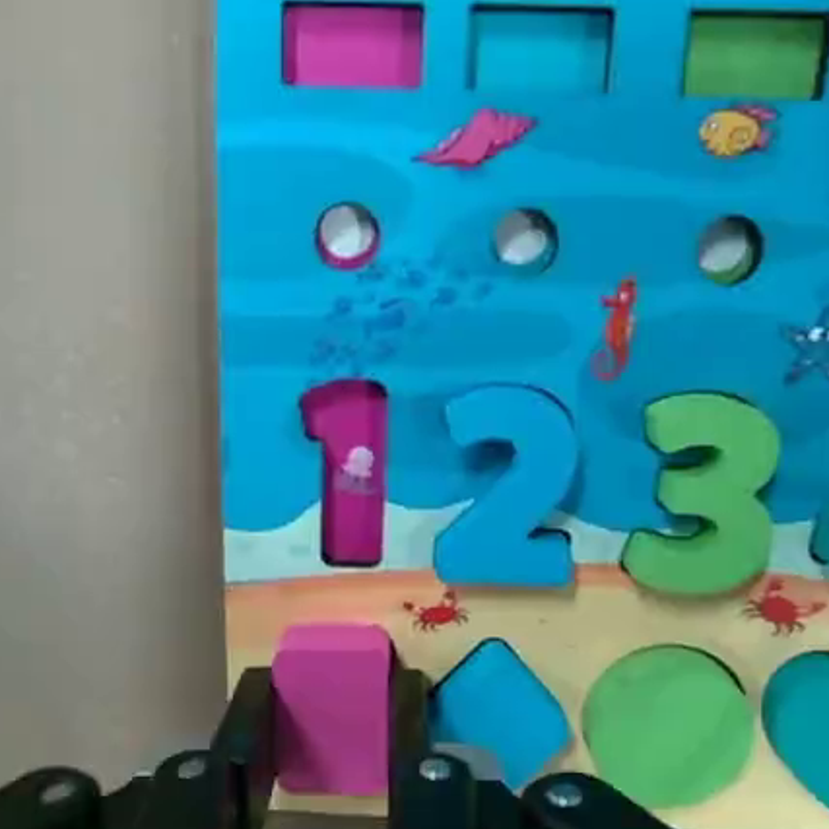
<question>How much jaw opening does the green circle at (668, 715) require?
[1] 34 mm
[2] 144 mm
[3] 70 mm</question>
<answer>1</answer>
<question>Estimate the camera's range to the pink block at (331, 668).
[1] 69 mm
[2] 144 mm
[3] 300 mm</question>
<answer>2</answer>
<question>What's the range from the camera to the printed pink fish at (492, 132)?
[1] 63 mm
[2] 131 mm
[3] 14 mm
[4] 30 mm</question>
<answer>2</answer>
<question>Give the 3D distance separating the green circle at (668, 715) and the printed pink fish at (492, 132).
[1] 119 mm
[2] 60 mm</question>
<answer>1</answer>
